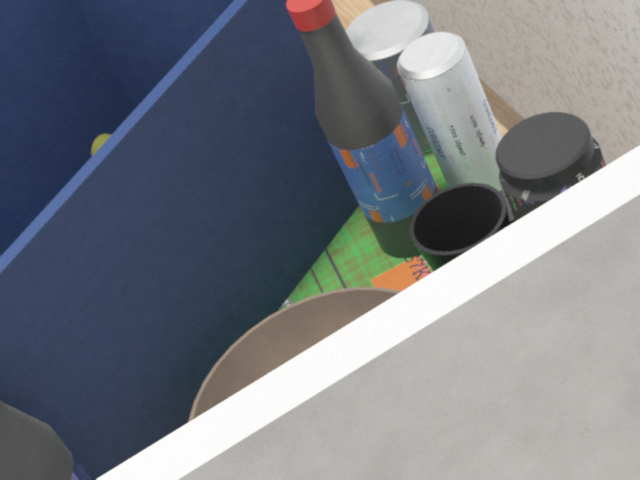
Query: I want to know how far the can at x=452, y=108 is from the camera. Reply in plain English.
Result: Roughly 43.3 inches from the viewpoint.
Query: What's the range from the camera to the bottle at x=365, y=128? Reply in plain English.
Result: Roughly 41.9 inches.
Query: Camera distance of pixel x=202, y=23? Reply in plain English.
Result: Estimated at 48.3 inches.
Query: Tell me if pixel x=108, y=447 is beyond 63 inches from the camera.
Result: Nope.
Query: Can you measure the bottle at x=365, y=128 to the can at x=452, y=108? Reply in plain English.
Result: Estimated: 3.0 inches.
